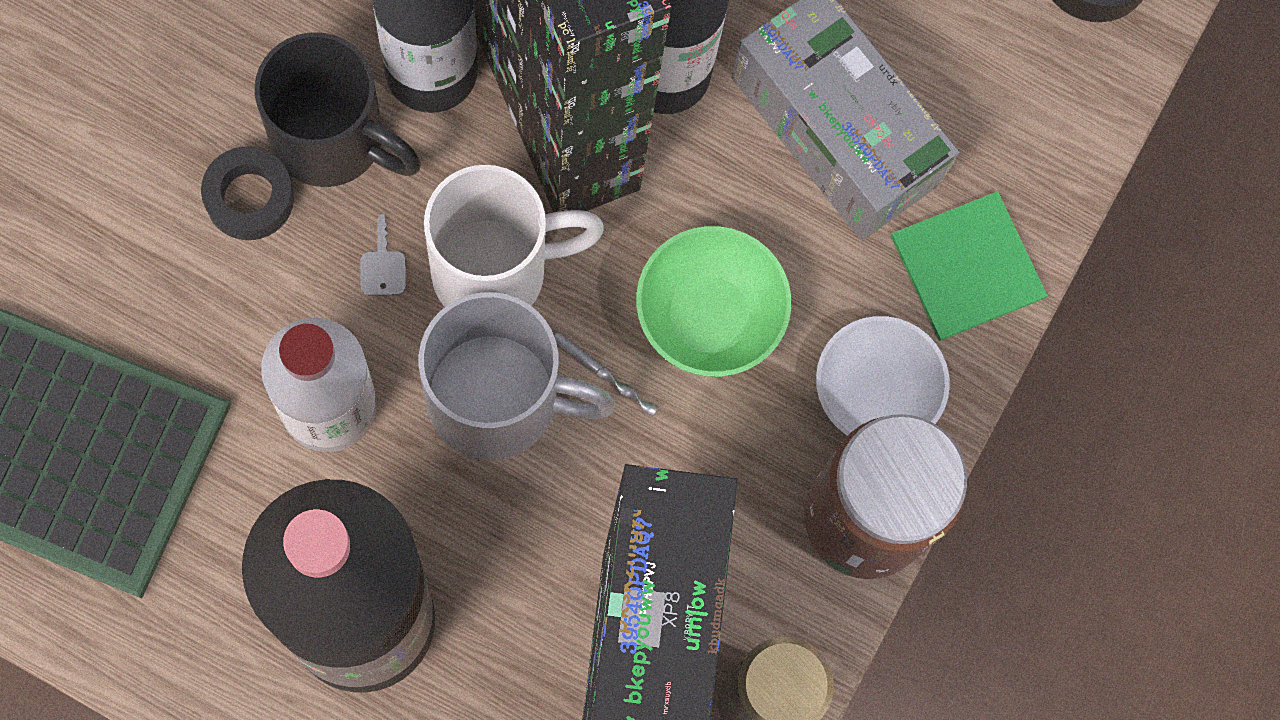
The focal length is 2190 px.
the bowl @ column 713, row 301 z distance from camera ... 1.38 m.
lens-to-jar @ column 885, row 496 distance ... 1.22 m.
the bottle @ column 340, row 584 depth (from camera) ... 1.05 m.
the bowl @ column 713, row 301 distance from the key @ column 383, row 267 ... 0.21 m.
